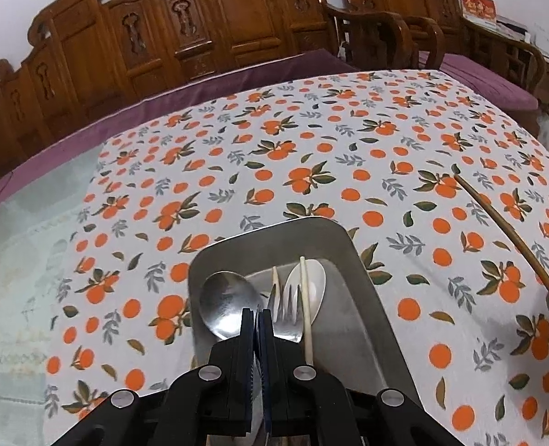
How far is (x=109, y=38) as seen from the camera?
85.1 centimetres

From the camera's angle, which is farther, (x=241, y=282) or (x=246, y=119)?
(x=246, y=119)

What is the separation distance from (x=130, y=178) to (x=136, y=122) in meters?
0.578

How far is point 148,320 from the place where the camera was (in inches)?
9.15

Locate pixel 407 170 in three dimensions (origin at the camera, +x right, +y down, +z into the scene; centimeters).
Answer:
(16.5, -6.8, 32.0)

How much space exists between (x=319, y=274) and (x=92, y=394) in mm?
235

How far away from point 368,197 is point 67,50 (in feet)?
4.461

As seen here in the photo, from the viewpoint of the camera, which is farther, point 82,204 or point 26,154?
point 26,154

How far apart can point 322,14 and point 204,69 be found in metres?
0.564

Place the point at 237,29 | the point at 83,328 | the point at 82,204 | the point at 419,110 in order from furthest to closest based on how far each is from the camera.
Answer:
the point at 237,29 > the point at 419,110 > the point at 82,204 > the point at 83,328

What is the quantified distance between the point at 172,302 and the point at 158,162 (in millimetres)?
259

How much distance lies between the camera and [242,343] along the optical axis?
3.82 inches

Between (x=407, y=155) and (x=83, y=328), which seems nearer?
(x=83, y=328)

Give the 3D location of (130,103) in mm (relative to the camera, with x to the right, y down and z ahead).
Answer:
(-606, -531, 1025)

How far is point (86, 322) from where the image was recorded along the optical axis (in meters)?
0.237

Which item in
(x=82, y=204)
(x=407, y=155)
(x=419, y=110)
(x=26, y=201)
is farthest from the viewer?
(x=26, y=201)

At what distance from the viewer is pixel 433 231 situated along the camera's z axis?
25.5 centimetres

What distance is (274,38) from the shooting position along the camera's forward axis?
0.995 m

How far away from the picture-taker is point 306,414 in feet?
0.207

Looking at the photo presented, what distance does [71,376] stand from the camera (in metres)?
0.195

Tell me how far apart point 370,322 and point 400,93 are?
0.469 m

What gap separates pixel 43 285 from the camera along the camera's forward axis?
286mm

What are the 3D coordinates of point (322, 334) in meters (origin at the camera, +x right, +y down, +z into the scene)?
(0.039, 0.085, 0.204)
